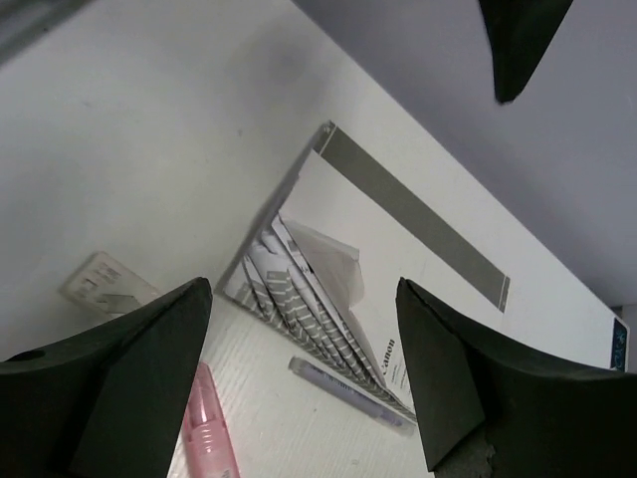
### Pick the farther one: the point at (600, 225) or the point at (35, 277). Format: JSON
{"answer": "point at (600, 225)"}

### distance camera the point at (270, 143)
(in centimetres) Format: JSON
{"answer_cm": 31.6}

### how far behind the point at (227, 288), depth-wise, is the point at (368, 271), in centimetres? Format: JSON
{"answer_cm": 5.7}

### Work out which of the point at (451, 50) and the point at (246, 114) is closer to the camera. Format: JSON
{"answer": "point at (246, 114)"}

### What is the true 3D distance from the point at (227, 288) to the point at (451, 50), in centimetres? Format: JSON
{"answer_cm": 32.2}

